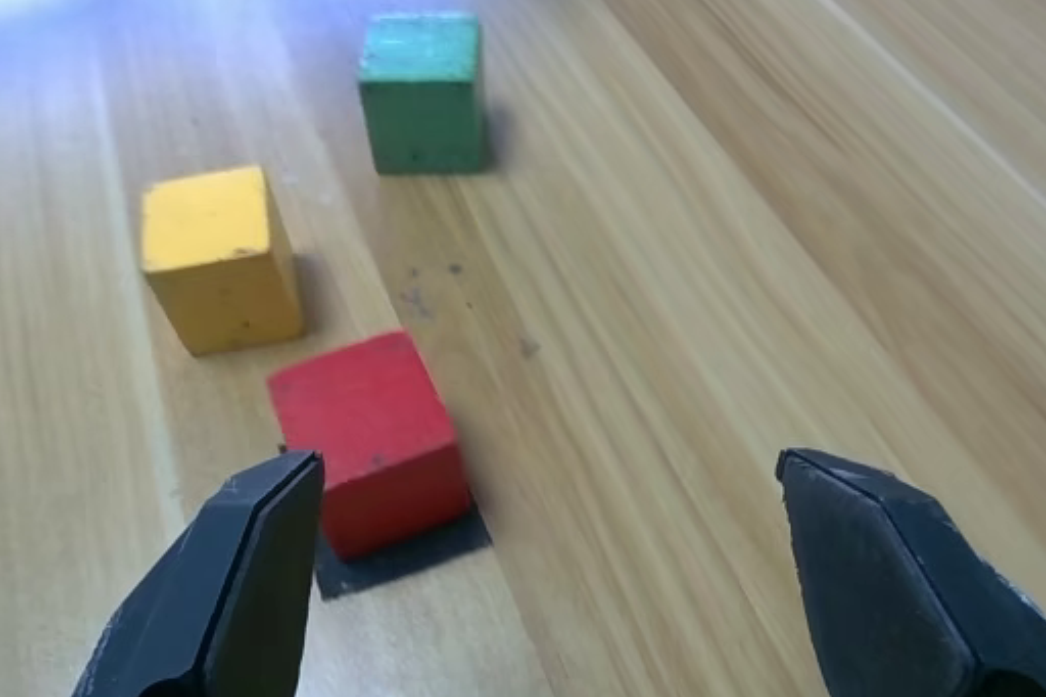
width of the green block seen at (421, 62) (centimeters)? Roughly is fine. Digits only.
4
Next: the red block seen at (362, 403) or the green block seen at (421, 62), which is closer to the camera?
red block
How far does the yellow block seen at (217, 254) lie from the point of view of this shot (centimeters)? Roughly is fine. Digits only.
22
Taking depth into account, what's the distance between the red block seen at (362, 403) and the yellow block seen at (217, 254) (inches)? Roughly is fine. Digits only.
3
